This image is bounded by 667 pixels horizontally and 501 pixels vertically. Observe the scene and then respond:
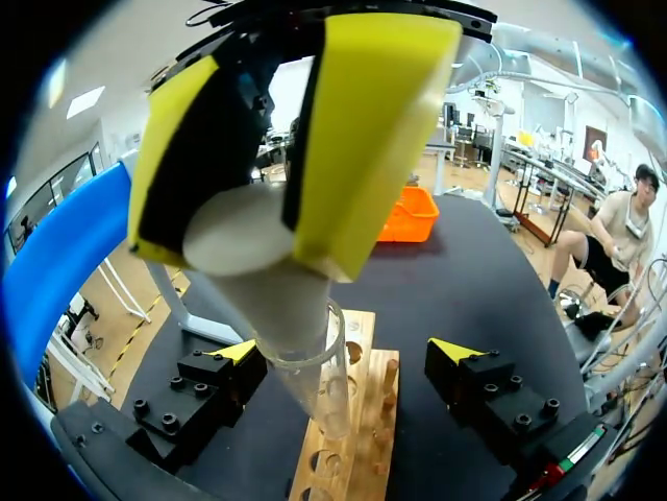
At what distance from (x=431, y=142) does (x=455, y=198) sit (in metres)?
1.287

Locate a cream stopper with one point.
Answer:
(255, 267)

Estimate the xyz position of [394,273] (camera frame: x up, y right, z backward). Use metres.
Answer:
(-0.021, 0.082, -0.357)

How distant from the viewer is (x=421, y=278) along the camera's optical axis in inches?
13.57

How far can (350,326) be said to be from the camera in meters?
0.185

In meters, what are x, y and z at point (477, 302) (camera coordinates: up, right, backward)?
(-0.063, 0.206, -0.293)

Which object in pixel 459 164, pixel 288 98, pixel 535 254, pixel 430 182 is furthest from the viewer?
pixel 288 98

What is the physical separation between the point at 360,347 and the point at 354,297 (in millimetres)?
156

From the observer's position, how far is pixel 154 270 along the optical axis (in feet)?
0.663

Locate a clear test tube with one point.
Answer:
(318, 381)

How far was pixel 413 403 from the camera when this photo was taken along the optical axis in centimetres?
19.5

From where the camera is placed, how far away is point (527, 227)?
1791mm

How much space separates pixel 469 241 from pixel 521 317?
0.208 metres

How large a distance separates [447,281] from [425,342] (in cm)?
12.5

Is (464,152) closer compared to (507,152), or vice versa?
(507,152)

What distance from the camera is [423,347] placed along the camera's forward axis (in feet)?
0.818

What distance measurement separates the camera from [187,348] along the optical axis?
0.841 feet

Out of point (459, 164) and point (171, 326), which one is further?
point (459, 164)

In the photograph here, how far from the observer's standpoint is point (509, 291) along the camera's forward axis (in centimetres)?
29.8
